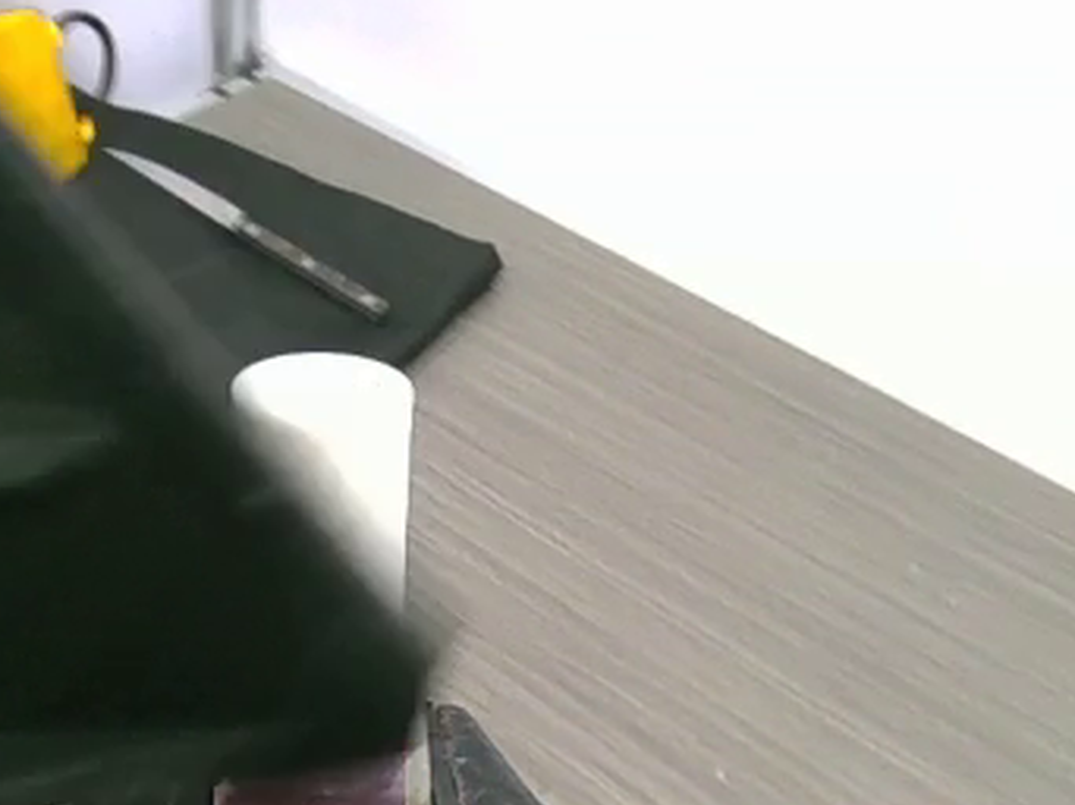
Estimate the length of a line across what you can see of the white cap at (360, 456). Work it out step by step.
Actual size ≈ 1.1 cm
Edge pixels: (310, 498), (412, 414)
Apparent size = √((412 − 310)² + (498 − 414)²) = 132 px
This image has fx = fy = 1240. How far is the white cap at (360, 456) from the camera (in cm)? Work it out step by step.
Distance from the camera = focal length × actual size ÷ apparent size = 1240 × 1.1 ÷ 132 = 10.3 cm
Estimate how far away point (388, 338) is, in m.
0.634
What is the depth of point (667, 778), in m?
0.481
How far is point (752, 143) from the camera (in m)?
0.657
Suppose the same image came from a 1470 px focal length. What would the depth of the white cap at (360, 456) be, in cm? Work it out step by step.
Distance from the camera = focal length × actual size ÷ apparent size = 1470 × 1.1 ÷ 132 = 12.3 cm
